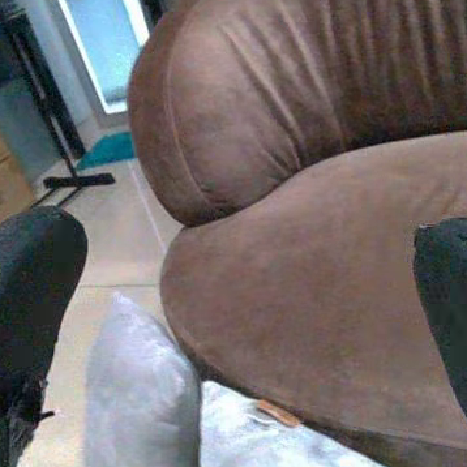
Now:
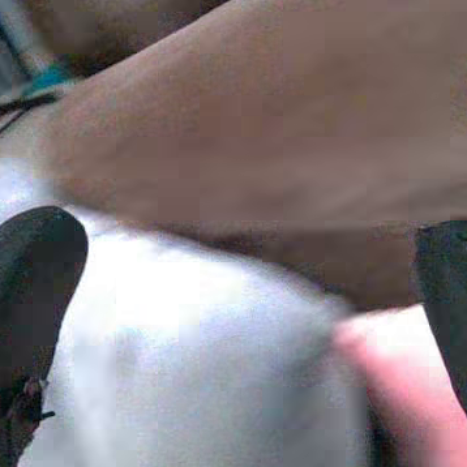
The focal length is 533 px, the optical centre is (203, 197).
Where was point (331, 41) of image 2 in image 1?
hidden
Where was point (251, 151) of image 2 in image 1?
[397, 375]
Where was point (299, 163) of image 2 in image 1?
[440, 396]
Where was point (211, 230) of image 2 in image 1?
[360, 433]
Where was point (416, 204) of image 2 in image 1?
out of view
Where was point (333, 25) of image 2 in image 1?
hidden
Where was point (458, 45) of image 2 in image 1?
out of view
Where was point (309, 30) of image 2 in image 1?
hidden
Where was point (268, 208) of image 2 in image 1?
[413, 427]
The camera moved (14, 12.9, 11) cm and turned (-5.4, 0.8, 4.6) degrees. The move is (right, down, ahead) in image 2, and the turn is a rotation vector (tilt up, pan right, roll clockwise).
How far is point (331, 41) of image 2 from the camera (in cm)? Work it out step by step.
In image 1: hidden, so can't triangulate
Depth ≈ 40.0 cm
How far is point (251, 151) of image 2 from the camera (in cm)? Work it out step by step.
In image 1: (397, 375)
Lens distortion: small
Corrected for the turn = (397, 375) rotated by (5.4, -0.8, -4.6) degrees = (395, 305)
Parallax in y = 305 − 151 = 154 px
Pixels from centre = 305 − 197 = 108 px
Depth = (focal length × move down − pixels from centre × move ahead) ÷ parallax = (533 × 12.9 − 108 × 11) ÷ 154 = (6875.7 − 1188) ÷ 154 = 5687.7 ÷ 154 = 36.9 cm
